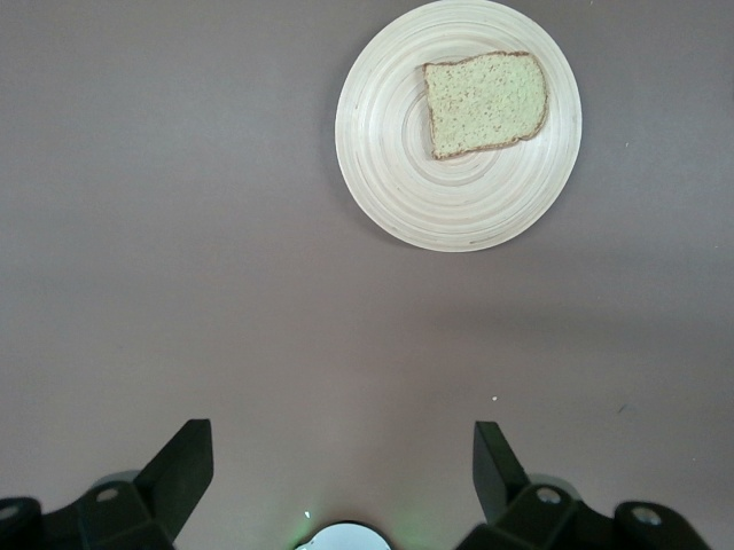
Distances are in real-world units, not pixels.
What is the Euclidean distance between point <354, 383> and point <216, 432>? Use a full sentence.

As the crow flies, point <354, 383> to point <216, 432> is 24.2 cm.

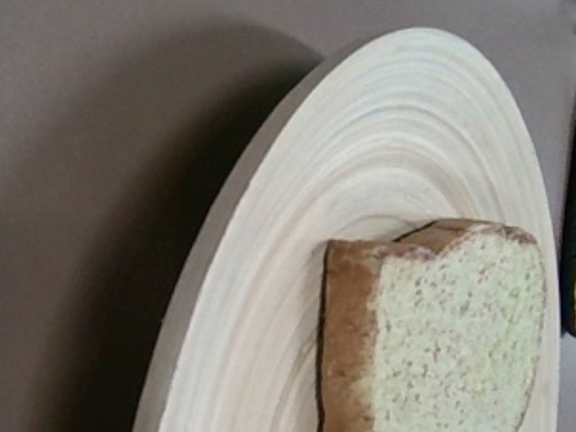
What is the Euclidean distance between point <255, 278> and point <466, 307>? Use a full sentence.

As the crow flies, point <255, 278> to point <466, 307> is 12.6 cm.

